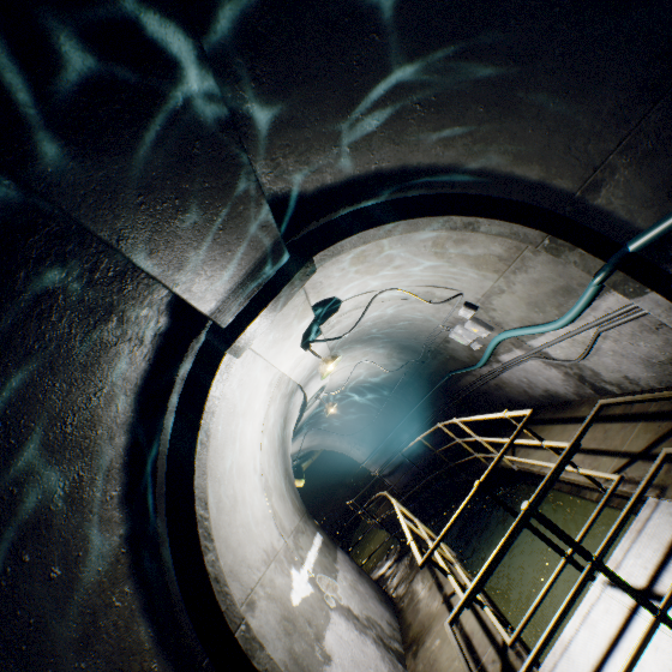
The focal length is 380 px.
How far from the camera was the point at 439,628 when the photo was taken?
4867 millimetres

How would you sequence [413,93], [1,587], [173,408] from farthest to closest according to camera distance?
[173,408], [413,93], [1,587]

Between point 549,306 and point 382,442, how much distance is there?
8.56 meters

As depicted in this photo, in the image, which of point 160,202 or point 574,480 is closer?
point 160,202

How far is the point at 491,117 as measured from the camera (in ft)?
8.30

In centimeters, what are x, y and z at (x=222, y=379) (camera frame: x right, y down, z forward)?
(-95, 37, 327)

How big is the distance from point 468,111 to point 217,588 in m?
3.73

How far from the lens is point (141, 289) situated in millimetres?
2240

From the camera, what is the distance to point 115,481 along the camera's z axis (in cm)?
236

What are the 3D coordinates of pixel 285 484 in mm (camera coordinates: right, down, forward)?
(-892, 2634, 6777)

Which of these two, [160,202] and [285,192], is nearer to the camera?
[160,202]

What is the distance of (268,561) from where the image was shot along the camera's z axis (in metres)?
4.43

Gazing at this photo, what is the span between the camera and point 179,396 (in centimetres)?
307

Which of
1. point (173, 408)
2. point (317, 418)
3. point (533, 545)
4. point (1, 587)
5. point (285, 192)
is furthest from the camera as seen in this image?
point (317, 418)

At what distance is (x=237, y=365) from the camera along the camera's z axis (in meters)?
4.07

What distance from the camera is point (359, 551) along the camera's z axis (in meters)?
16.9

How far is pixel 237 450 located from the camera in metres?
4.59

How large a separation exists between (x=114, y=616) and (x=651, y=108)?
13.6ft

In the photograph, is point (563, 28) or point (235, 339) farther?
point (235, 339)

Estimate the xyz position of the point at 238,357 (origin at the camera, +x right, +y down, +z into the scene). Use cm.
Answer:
(-85, 19, 339)

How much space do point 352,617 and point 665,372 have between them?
4871 mm

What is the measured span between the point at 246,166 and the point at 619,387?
17.4ft

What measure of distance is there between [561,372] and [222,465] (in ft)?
16.3
